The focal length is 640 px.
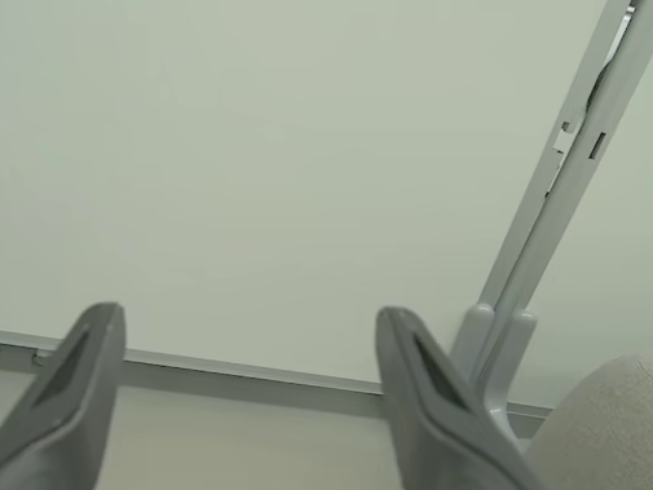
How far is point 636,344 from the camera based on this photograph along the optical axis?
1.009 metres

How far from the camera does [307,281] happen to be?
862 mm

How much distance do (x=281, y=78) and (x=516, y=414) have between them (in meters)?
0.621

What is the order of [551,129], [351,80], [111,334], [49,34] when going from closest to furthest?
[111,334] < [49,34] < [351,80] < [551,129]

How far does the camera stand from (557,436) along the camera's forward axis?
708 mm

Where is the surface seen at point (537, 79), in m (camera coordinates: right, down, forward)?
(0.247, -0.195, 0.810)

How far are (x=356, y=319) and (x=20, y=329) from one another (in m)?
0.465

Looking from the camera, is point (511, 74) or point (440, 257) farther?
point (440, 257)

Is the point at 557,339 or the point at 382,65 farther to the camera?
the point at 557,339

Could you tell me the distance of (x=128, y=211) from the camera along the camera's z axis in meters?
0.770

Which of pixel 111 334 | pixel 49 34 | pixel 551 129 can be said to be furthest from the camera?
pixel 551 129

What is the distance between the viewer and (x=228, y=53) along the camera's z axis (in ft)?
2.359

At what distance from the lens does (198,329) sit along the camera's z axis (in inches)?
33.80

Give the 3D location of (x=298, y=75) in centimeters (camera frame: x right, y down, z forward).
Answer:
(-3.3, -19.4, 74.6)

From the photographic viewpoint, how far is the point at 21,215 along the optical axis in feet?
2.435

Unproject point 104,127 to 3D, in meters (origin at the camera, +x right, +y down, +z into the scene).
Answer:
(-0.257, -0.139, 0.721)

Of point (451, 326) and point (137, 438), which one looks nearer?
point (137, 438)

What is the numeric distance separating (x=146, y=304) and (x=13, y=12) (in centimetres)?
38.5

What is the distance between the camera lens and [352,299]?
886 mm

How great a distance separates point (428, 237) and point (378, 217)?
77 millimetres

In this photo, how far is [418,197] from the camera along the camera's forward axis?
2.759ft

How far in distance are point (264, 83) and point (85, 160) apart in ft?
0.753

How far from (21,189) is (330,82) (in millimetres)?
390
